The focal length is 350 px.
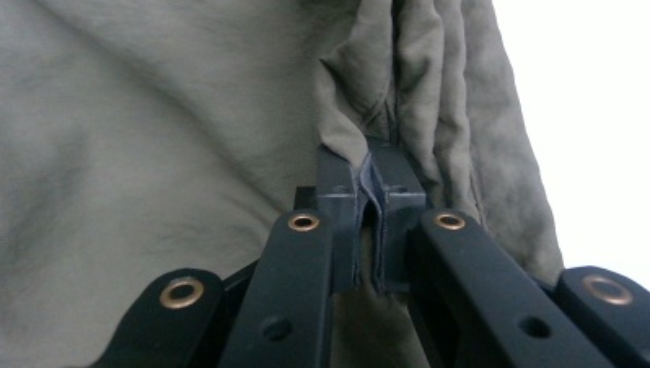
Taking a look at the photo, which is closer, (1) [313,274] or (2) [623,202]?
(1) [313,274]

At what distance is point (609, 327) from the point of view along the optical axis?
2.06 inches

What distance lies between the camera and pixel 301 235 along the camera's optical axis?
0.073m

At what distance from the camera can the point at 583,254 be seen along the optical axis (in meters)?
0.184

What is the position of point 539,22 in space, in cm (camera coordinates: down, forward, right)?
(-9.7, 20.7, 12.9)

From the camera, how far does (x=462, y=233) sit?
0.239 feet

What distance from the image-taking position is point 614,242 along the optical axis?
18.9 cm

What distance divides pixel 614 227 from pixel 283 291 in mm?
212

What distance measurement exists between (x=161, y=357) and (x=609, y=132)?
0.813 ft

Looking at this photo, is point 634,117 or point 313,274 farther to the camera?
point 634,117

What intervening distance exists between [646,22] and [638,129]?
0.075m

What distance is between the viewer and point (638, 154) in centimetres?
20.2

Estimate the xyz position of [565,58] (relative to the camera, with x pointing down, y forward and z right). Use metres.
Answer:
(-0.075, 0.206, 0.143)

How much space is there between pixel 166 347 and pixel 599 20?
0.929 feet

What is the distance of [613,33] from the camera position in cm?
21.5

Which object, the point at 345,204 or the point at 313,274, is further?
the point at 345,204

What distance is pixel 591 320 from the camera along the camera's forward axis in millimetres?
55
